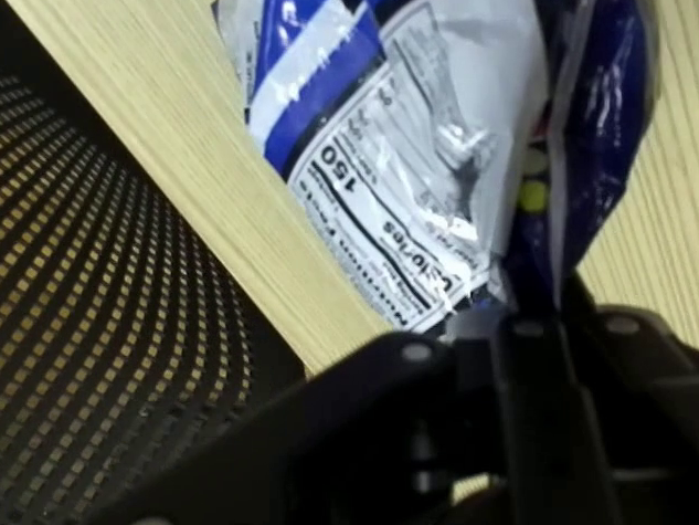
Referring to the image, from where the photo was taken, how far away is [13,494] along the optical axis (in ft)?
1.879

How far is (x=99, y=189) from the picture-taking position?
0.683 metres

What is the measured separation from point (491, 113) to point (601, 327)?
3.8 centimetres

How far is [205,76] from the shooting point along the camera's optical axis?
0.988ft

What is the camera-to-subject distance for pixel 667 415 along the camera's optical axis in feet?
0.320

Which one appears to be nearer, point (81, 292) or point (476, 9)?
point (476, 9)

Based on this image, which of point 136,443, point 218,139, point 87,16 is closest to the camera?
point 87,16

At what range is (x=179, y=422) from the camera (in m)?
0.633

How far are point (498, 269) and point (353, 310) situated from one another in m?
0.263

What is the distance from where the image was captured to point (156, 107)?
1.056ft

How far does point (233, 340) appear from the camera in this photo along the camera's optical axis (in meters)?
0.674

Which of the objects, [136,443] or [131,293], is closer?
[136,443]

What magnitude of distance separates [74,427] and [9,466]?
1.91 inches

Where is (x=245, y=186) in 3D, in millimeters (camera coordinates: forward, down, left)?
(345, -33, 44)

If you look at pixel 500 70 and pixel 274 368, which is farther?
pixel 274 368

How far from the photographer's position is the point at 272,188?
1.115 ft

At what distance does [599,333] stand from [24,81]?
2.069 ft

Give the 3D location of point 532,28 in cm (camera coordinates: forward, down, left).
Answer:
(11.6, -3.5, -2.7)

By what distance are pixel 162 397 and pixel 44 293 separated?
0.118 m

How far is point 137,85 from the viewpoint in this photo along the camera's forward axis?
0.314 metres

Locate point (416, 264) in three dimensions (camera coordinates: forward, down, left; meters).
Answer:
(0.142, 0.000, -0.012)

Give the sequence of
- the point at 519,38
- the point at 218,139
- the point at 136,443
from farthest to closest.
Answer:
1. the point at 136,443
2. the point at 218,139
3. the point at 519,38

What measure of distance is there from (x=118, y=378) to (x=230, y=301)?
0.373ft
